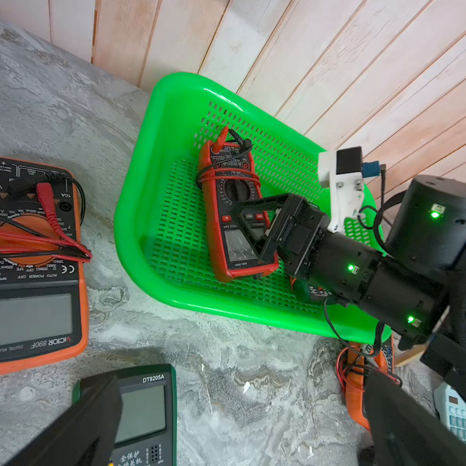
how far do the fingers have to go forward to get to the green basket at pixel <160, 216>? 24.1 centimetres.
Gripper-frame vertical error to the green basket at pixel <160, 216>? Down: 3.6 centimetres.
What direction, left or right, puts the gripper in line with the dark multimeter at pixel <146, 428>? Left.
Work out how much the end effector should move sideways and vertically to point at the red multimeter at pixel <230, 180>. Left: 1.6 centimetres, up: 0.0 centimetres.
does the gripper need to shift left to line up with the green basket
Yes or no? Yes.
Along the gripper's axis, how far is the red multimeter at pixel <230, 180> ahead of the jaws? 26.2 centimetres.
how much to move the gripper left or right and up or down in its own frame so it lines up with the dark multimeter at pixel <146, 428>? Left: 8.5 centimetres, down: 15.6 centimetres.
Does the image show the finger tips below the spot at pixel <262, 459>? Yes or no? No.
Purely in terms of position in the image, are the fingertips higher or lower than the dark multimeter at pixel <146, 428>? Higher.
